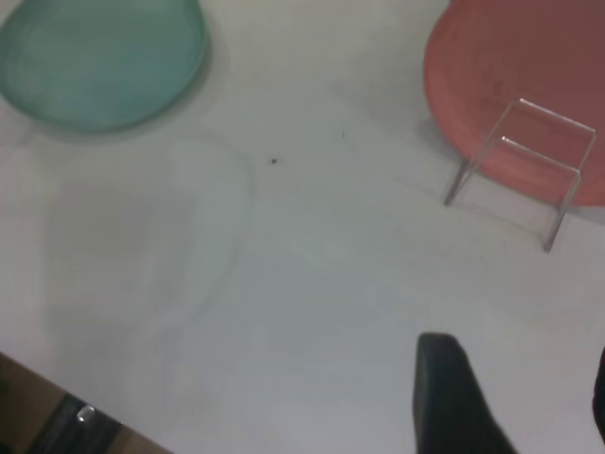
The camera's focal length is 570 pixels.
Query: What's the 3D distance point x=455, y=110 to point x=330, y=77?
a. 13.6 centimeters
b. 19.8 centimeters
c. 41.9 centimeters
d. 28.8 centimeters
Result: a
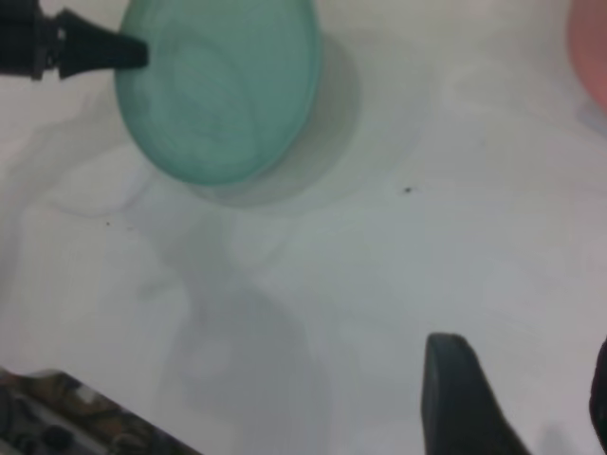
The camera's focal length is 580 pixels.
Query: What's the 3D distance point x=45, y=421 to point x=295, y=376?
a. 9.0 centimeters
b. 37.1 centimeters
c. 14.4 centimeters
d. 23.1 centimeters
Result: d
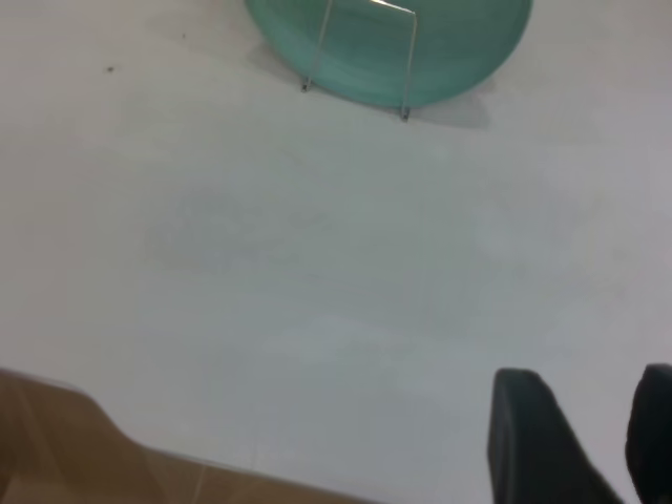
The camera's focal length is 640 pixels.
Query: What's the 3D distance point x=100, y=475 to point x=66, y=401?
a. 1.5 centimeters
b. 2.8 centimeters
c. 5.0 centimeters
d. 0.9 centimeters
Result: c
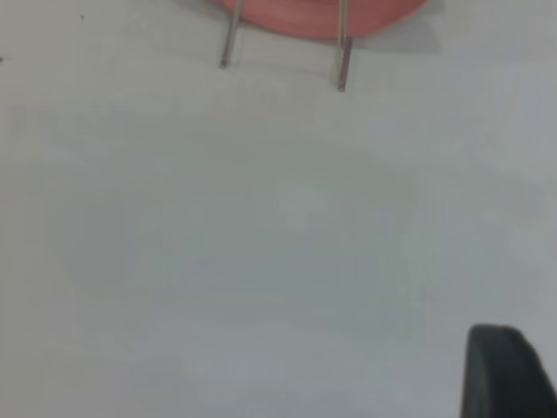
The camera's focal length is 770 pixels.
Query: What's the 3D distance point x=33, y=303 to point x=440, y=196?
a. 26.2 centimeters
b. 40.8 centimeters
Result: a
